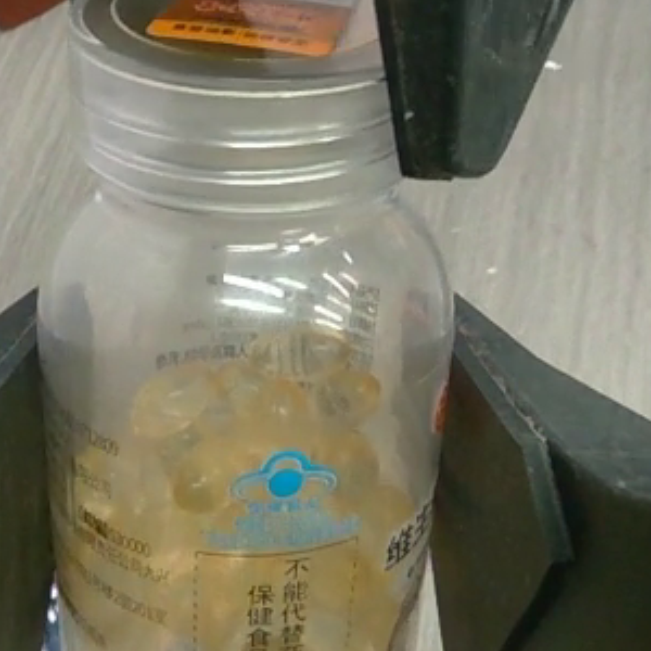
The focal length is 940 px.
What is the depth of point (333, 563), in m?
0.10
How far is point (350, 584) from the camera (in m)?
0.10
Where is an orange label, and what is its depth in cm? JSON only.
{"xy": [254, 11], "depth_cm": 10.0}
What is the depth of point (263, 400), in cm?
9.6
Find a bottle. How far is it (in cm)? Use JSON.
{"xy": [248, 322], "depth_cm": 9.6}
